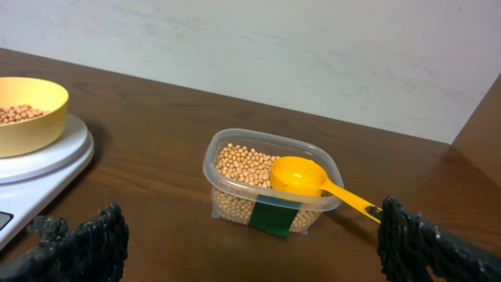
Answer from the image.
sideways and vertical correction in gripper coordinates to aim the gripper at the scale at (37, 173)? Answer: Left by 21.9 cm, then down by 6.9 cm.
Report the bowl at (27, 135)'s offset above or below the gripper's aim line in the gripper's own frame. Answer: Down by 3.0 cm.
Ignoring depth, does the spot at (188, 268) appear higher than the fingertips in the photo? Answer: Nope.
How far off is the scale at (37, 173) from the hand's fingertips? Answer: 27.3 cm.
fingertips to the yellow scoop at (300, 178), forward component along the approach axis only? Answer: 17.8 cm.
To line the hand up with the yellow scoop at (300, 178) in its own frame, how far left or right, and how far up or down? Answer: Right by 5.9 cm, then down by 9.3 cm.
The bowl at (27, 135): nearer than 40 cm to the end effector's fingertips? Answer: Yep.
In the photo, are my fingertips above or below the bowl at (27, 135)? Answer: Below.
